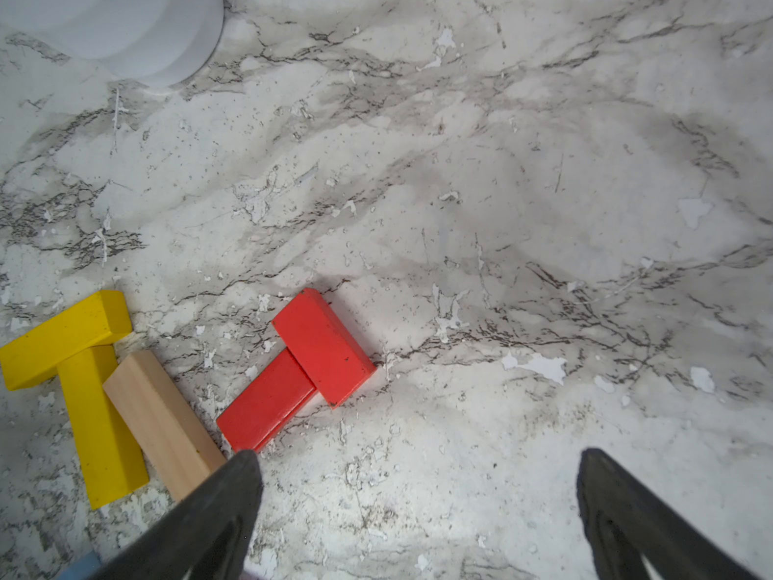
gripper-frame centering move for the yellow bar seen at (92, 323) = Left by 211 millimeters, down by 31 millimeters.
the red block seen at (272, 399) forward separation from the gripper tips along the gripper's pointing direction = 80 millimeters.
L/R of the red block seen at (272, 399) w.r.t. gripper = Left.
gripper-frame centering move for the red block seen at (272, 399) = Left by 81 millimeters, down by 54 millimeters.
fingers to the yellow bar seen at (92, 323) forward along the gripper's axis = 118 millimeters.
